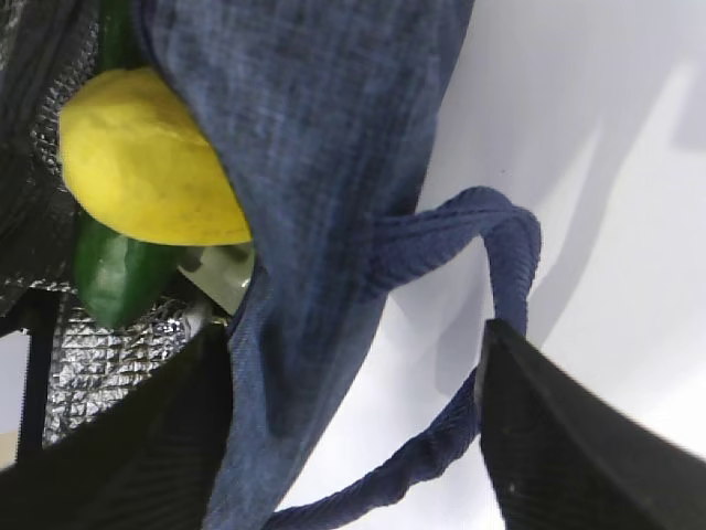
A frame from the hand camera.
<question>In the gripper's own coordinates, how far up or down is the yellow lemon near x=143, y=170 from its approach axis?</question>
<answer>It's 0.035 metres up in the gripper's frame.</answer>
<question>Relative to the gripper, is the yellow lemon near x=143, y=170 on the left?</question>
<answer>yes</answer>
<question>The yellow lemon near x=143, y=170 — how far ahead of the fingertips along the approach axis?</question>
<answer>Around 0.029 metres forward.</answer>
